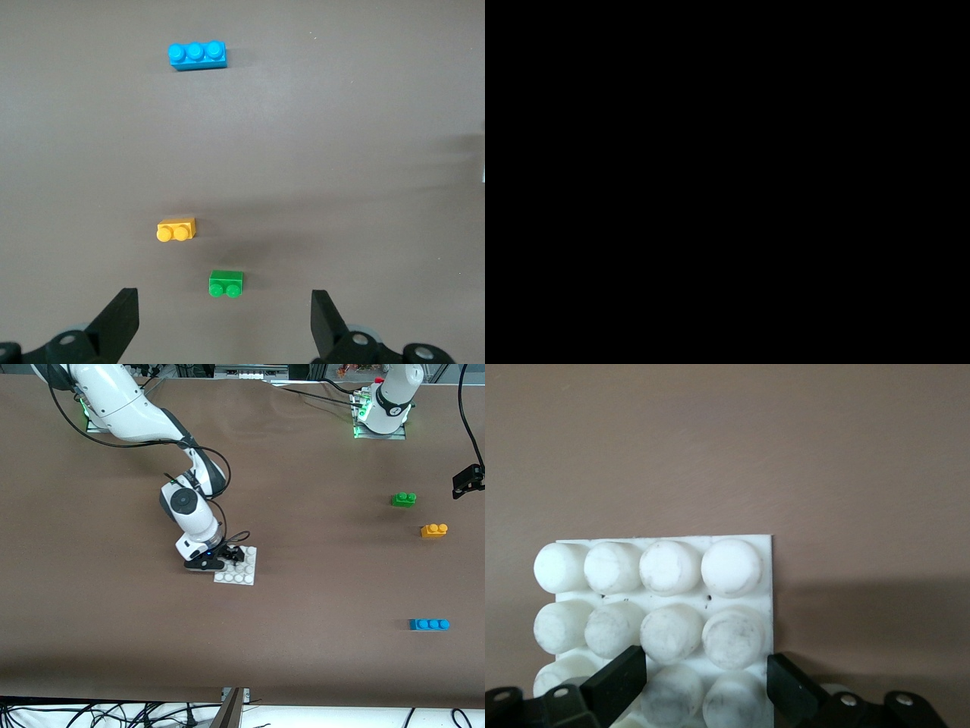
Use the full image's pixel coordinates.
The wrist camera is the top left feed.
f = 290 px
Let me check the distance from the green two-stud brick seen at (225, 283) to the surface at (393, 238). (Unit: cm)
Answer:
About 33.7cm, straight-line.
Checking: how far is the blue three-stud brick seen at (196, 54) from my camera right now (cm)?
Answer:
That's 48.3cm.
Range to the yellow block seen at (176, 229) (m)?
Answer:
0.527m, roughly.
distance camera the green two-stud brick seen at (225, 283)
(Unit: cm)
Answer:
Around 55.1cm.
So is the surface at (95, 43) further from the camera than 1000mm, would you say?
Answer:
No
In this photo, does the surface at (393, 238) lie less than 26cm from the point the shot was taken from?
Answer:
No
